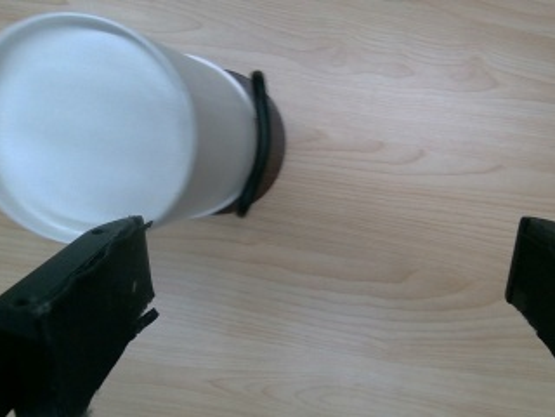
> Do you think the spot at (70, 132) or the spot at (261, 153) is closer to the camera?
Looks like the spot at (70, 132).
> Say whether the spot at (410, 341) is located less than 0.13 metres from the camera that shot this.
No
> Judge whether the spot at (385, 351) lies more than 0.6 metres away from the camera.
No
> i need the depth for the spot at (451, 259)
Its depth is about 0.306 metres.
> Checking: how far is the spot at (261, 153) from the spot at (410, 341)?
I get 0.239 metres.
